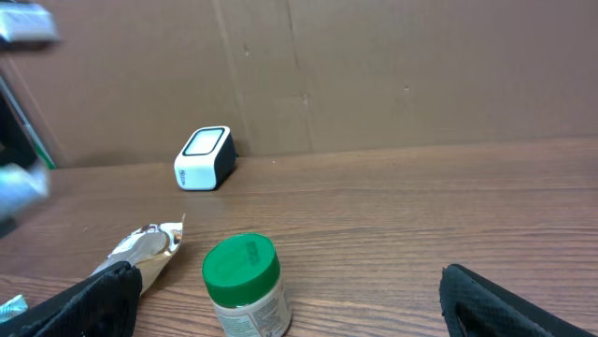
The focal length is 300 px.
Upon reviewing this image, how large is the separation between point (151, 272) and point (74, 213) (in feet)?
1.20

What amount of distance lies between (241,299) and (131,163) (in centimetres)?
71.4

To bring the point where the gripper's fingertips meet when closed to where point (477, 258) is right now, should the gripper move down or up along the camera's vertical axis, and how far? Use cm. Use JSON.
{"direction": "down", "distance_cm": 6.3}

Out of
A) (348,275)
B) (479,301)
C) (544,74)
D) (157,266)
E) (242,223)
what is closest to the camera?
(479,301)

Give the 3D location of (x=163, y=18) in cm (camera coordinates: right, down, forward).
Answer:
(-26.9, -30.2, 61.1)

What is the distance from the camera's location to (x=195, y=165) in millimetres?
565

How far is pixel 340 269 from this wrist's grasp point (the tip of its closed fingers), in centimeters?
26.9

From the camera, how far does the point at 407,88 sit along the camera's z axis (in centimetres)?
55.6

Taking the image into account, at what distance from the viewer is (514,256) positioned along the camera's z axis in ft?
1.04

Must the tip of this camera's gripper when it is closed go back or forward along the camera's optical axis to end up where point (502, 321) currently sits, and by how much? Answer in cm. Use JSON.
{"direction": "back", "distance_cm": 2.5}

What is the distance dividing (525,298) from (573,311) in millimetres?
32

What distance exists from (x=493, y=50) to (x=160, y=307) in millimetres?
616

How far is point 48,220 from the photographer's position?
0.59 metres

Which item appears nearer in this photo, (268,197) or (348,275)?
(348,275)

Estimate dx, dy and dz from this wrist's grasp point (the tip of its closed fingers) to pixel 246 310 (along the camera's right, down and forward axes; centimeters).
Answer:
(-4.1, 8.2, 15.2)

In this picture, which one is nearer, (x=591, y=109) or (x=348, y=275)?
(x=348, y=275)

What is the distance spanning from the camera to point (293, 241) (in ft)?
1.33

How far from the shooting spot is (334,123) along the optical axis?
62.2cm

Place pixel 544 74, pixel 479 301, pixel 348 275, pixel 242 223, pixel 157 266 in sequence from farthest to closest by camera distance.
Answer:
pixel 544 74
pixel 242 223
pixel 157 266
pixel 348 275
pixel 479 301

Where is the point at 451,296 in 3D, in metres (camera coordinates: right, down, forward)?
(0.046, 0.038, 0.090)

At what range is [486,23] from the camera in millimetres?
482

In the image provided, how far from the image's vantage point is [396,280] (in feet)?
1.04

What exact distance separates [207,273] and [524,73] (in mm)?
573

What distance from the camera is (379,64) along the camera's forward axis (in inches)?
21.63

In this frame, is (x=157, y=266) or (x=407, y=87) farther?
(x=407, y=87)

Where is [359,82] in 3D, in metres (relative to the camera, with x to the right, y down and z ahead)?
(0.119, -0.160, 0.574)

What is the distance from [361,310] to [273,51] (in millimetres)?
480
